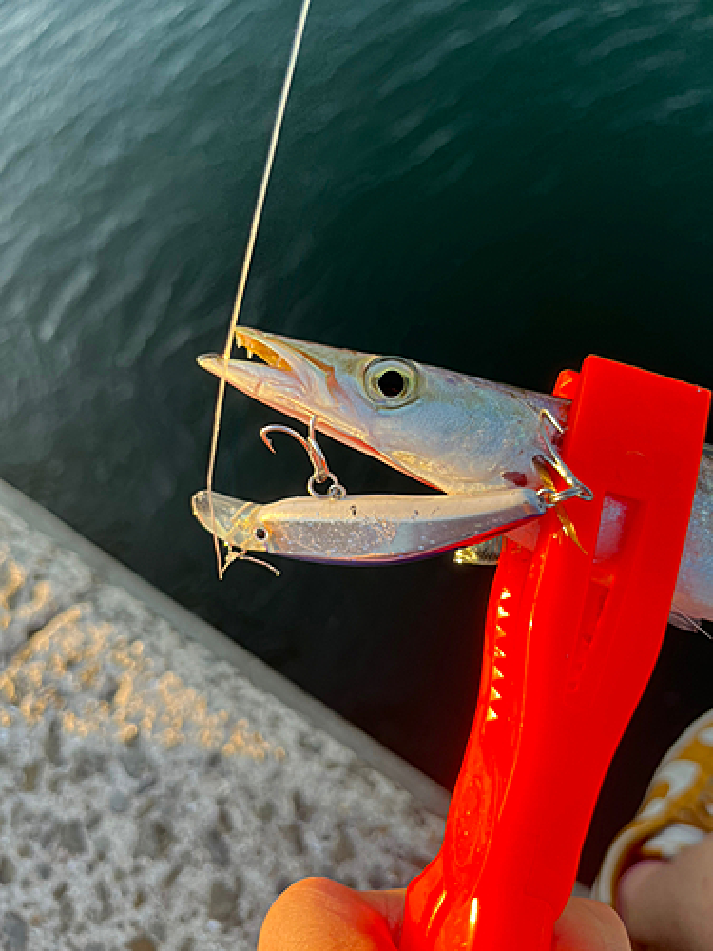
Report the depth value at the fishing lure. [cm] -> Approximately 19.3 centimeters
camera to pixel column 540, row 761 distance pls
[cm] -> Approximately 20.3 centimeters
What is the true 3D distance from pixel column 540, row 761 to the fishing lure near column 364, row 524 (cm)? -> Approximately 7.7 centimeters
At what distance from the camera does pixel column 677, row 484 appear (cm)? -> Approximately 19.8 centimeters
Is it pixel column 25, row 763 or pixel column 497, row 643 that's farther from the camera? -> Pixel column 25, row 763
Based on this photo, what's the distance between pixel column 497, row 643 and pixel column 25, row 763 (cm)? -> Approximately 18.2 centimeters
